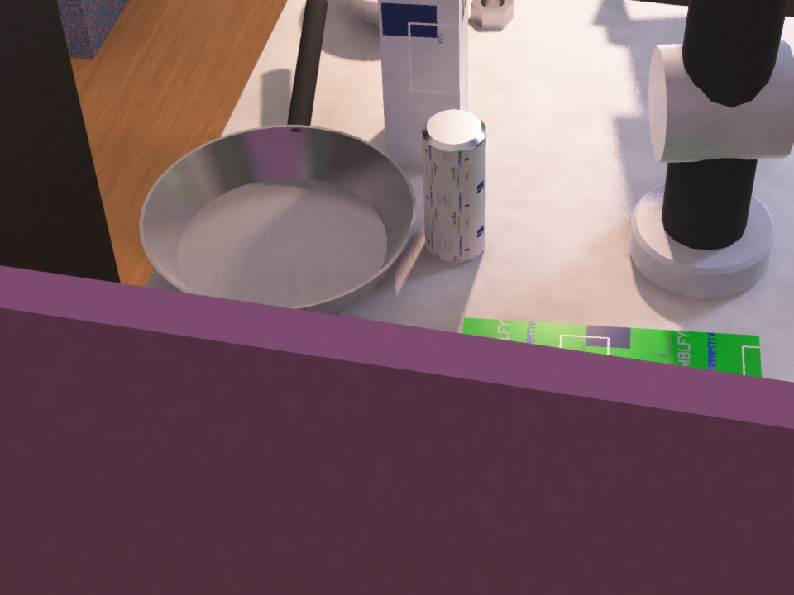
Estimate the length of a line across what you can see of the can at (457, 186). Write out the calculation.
True size ≈ 5.1 cm
Edges: (423, 186), (485, 186)
Apparent size = 485 − 423 = 62 px
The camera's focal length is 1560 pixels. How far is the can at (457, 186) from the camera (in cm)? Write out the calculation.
Distance = focal length × true size ÷ apparent size = 1560 × 5.1 ÷ 62 = 128.3 cm
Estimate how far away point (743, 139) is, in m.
1.214
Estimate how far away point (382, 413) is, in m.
0.540
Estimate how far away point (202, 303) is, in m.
0.546
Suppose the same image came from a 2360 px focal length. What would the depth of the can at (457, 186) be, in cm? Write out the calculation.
Distance = focal length × true size ÷ apparent size = 2360 × 5.1 ÷ 62 = 194.1 cm
